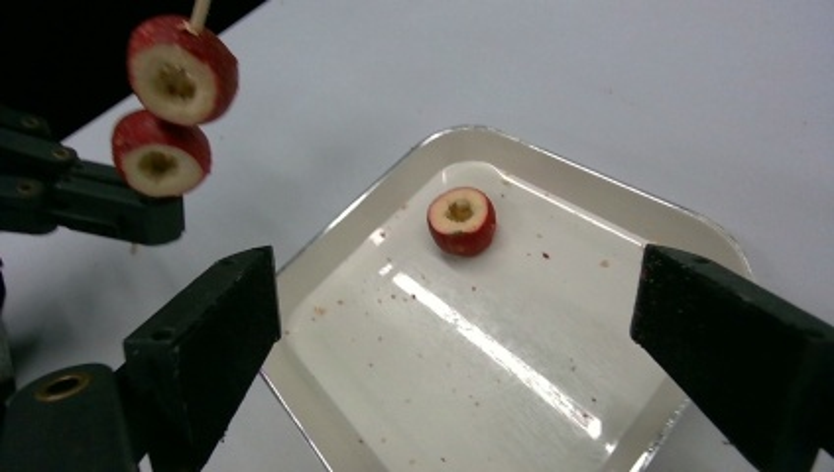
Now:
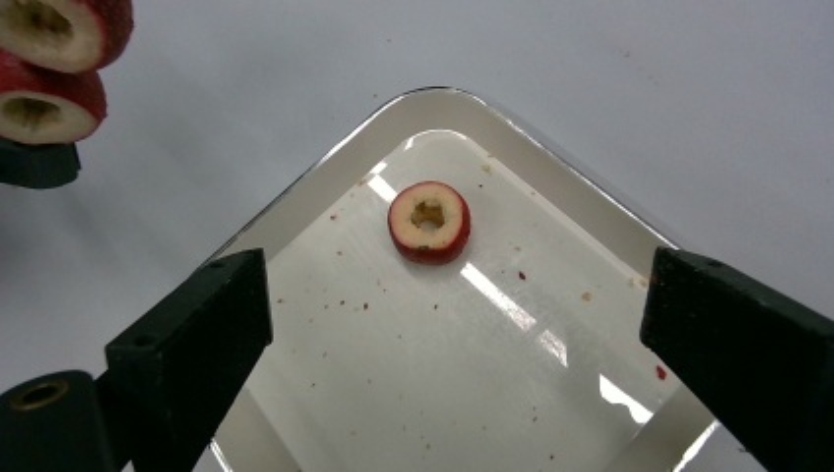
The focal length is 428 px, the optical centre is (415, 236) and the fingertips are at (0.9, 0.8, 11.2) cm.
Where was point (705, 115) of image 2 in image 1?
[684, 121]
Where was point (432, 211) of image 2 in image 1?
[462, 212]
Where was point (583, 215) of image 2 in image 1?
[591, 201]
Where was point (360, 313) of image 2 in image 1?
[409, 302]
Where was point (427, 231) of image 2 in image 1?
[460, 222]
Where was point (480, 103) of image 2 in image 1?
[493, 131]
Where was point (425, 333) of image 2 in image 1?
[467, 310]
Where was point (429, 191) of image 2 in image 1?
[459, 194]
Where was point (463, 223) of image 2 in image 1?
[488, 211]
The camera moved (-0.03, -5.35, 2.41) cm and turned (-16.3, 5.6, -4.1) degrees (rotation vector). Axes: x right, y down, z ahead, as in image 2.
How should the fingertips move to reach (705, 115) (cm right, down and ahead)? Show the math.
Match in image 1: (684, 121)
Lens distortion: small
Corrected for the turn = (684, 121) rotated by (16.3, -5.6, 4.1) degrees = (668, 8)
Disparity in y = 8 − 115 = -107 px
Pixels from centre = 8 − 236 = -228 px
Depth = (focal length × move down − pixels from centre × move ahead) / disparity = (428 × (-5.35) − (-228) × 2.41) / (-107) = (-2289.8 − (-549.48)) / (-107) = -1740.32 / (-107) = 16.3 cm
Right of the camera ≈ 11.2 cm
Down from the camera ≈ -4.7 cm
Offset = (right, down, depth) − fingertips = (11.2, -4.7, 16.3) − (0.9, 0.8, 11.2) = (10.3, -5.5, 5.1) cm
Would the fingertips close on that exact spot? no
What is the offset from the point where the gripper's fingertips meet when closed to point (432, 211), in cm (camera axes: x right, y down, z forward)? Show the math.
Match in image 1: (462, 212)
Lens distortion: small
Corrected for the turn = (462, 212) rotated by (16.3, -5.6, 4.1) degrees = (427, 87)
Disparity in y = 87 − 211 = -124 px
Pixels from centre = 87 − 236 = -149 px
Depth = (focal length × move down − pixels from centre × move ahead) / disparity = (428 × (-5.35) − (-149) × 2.41) / (-124) = (-2289.8 − (-359.09)) / (-124) = -1930.71 / (-124) = 15.6 cm
Right of the camera = (x − centre x) × depth / focal length = (432 − 415) × 15.6 / 428 = 0.6 cm
Down from the camera = (y − centre y) × depth / focal length = (211 − 236) × 15.6 / 428 = -0.9 cm
Offset = (right, down, depth) − fingertips = (0.6, -0.9, 15.6) − (0.9, 0.8, 11.2) = (-0.3, -1.7, 4.4) cm
Would the fingertips close on that exact spot? no
